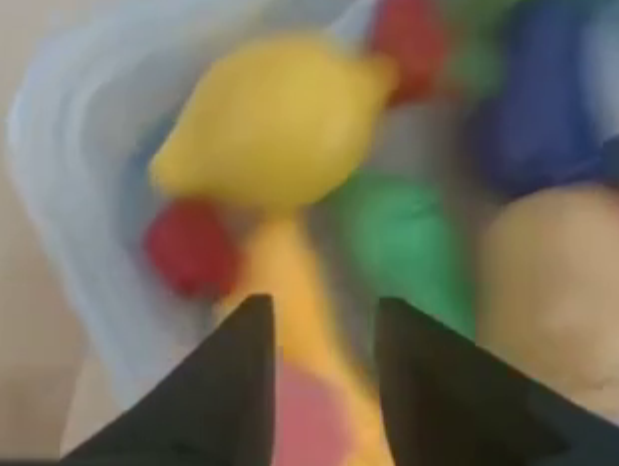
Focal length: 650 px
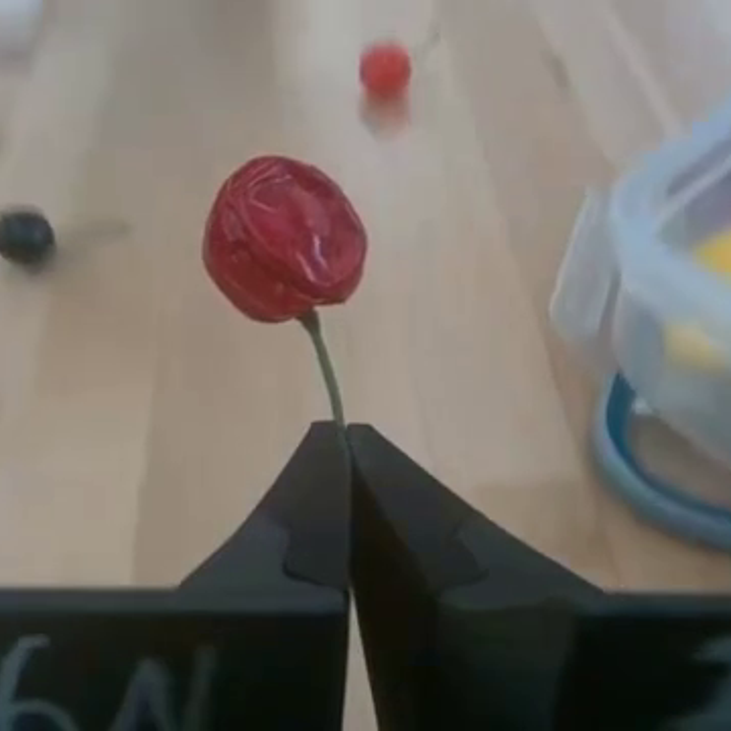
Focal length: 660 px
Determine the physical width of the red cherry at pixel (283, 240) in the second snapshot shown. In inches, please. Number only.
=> 1.0
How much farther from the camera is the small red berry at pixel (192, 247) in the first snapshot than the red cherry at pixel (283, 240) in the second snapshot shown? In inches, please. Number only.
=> 2.6
